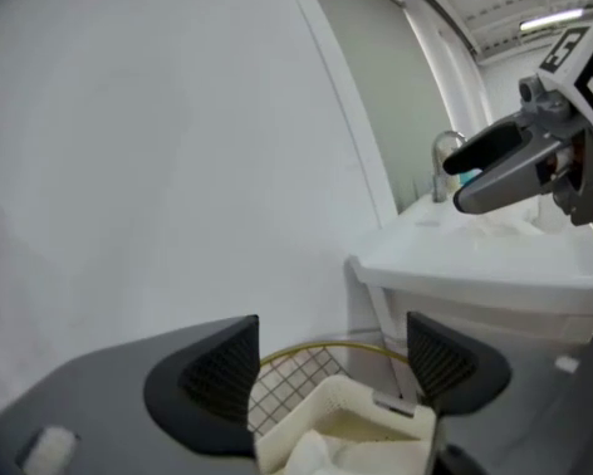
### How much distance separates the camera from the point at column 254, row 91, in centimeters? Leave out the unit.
33.0

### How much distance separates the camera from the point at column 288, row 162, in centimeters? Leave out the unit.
37.3

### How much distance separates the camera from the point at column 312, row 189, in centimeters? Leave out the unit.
39.9

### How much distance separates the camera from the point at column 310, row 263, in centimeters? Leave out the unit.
40.4

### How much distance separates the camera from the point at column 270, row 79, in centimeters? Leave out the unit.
34.1

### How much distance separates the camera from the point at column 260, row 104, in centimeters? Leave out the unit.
33.8

